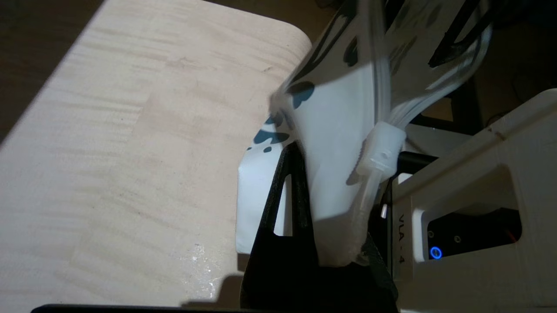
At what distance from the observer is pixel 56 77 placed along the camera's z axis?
0.23 m

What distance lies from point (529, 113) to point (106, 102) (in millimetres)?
324

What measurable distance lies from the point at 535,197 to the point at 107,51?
35.0 centimetres

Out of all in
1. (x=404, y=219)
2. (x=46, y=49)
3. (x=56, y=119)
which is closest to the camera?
(x=56, y=119)

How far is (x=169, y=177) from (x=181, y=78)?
9.3 cm

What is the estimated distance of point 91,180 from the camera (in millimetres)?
199

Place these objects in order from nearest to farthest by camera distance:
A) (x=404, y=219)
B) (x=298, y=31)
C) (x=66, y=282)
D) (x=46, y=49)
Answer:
(x=66, y=282) → (x=46, y=49) → (x=298, y=31) → (x=404, y=219)

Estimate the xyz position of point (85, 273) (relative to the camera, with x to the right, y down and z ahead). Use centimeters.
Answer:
(-11.9, 7.0, 17.4)

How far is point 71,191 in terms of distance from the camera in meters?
0.19

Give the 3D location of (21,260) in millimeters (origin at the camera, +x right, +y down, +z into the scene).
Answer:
(-157, 61, 172)

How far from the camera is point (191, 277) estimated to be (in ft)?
0.60

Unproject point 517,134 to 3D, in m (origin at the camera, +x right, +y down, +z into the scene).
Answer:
(0.183, -0.020, 0.212)

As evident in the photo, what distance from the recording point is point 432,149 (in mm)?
420

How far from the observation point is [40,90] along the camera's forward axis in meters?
0.22

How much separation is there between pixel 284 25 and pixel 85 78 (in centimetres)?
19.3

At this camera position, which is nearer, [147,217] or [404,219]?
[147,217]

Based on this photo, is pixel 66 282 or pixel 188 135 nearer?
pixel 66 282

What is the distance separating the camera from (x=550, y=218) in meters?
0.17

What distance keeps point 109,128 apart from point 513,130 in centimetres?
31.3

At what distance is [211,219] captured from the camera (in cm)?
20.1

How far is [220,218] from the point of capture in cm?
20.3

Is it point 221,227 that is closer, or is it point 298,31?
point 221,227

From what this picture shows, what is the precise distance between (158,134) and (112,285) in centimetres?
10.9
